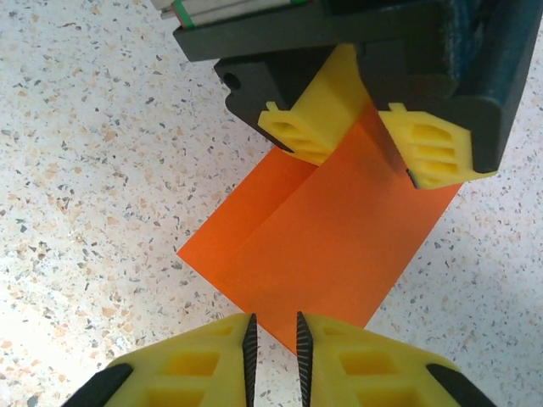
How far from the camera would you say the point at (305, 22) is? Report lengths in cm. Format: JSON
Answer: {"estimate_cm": 6.4}
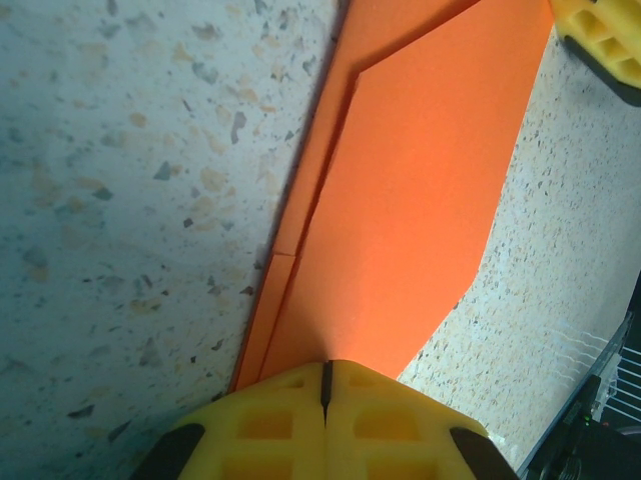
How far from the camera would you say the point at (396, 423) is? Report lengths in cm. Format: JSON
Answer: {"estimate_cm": 6.9}
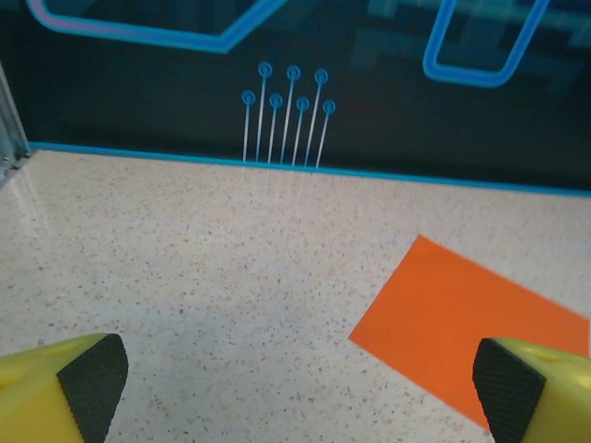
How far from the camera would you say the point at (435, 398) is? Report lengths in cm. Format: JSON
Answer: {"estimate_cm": 28.6}
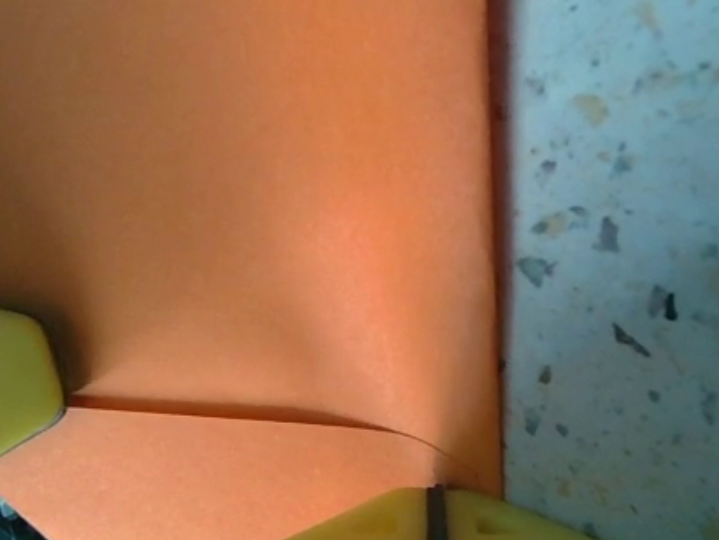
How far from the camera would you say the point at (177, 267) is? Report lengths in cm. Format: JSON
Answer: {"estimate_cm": 10.9}
